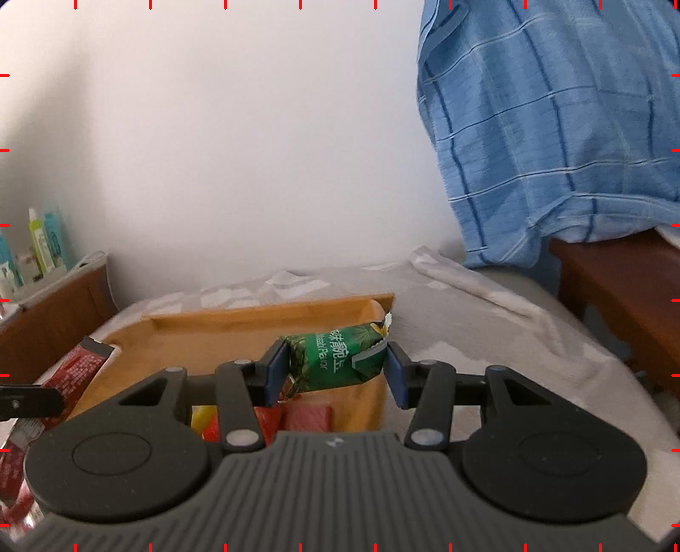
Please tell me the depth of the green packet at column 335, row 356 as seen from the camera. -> 12.5 centimeters
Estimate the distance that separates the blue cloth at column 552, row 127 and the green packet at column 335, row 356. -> 43.5 centimeters
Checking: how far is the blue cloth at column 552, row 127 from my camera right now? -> 33.3 centimeters
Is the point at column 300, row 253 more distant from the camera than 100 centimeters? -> No
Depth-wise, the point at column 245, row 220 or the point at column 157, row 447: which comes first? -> The point at column 157, row 447
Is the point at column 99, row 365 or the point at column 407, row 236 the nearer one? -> The point at column 99, row 365
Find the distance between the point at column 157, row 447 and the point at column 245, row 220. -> 60.5 centimeters
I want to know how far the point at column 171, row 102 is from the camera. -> 53.8 centimeters
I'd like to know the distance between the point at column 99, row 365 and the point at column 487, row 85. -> 65.7 centimeters
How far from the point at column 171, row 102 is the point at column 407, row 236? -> 56.9 centimeters
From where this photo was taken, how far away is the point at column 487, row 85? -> 37.2 centimeters
